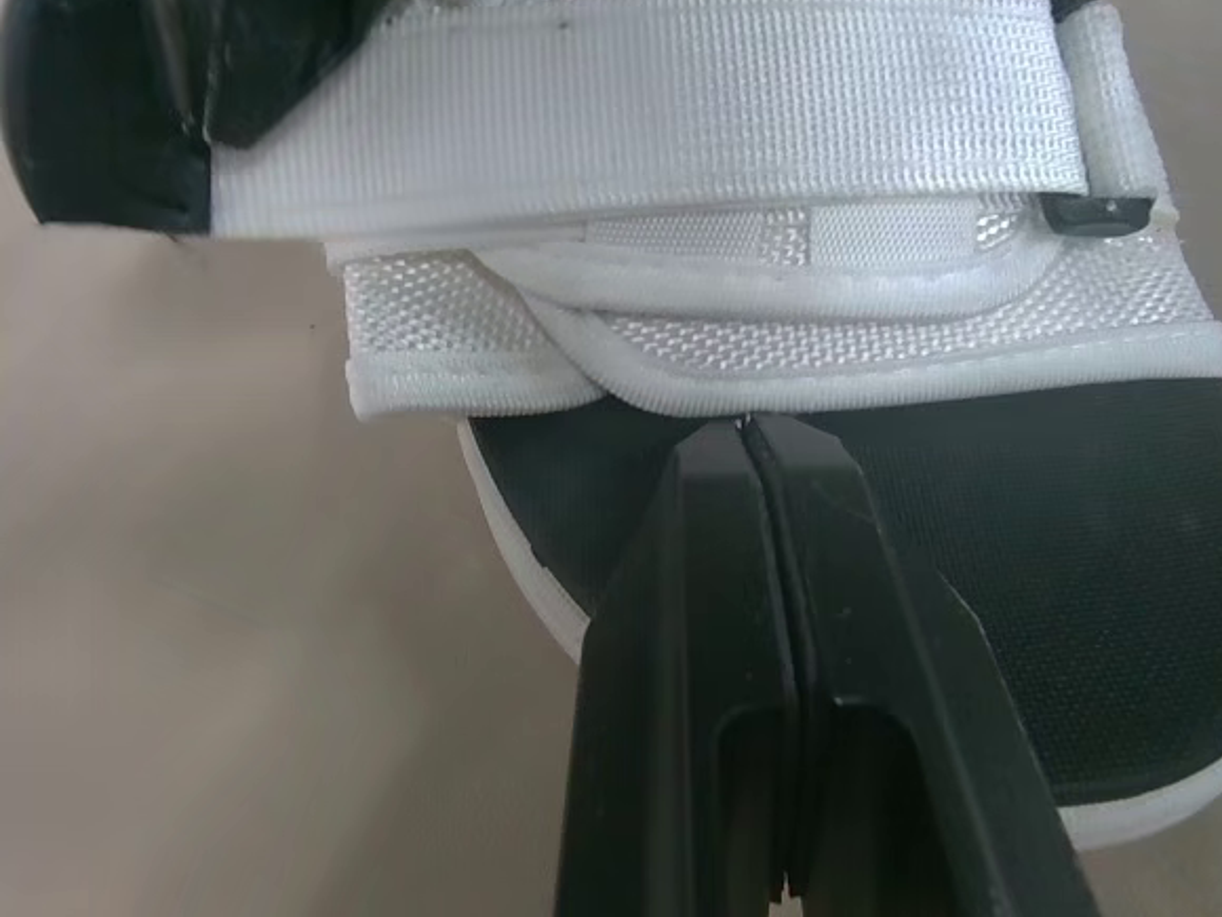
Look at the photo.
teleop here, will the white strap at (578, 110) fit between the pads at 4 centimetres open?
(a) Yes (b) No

a

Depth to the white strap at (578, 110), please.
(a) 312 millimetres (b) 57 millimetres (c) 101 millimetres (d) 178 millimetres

c

